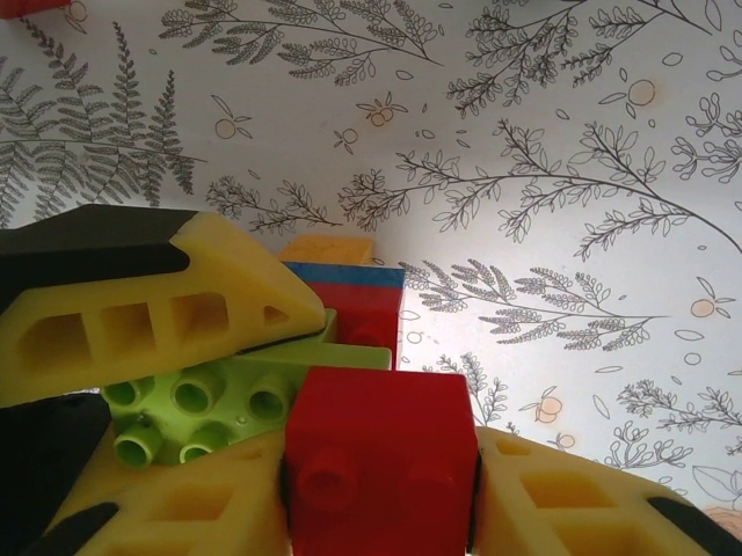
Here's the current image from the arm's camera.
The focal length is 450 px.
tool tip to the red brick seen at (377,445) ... 0.020 m.
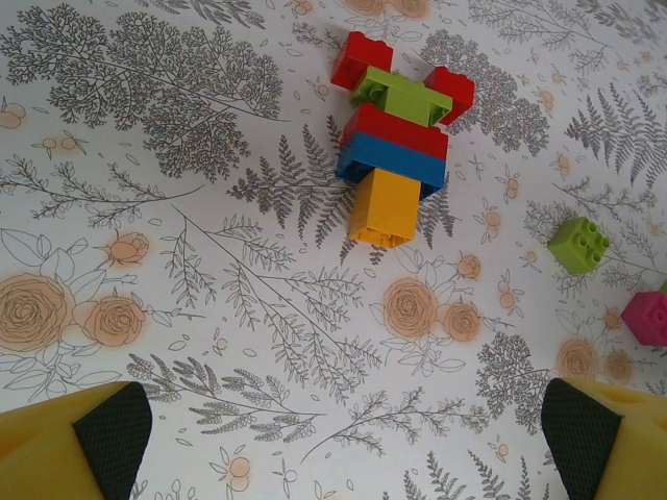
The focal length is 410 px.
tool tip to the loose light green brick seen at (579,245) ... 0.274 m.
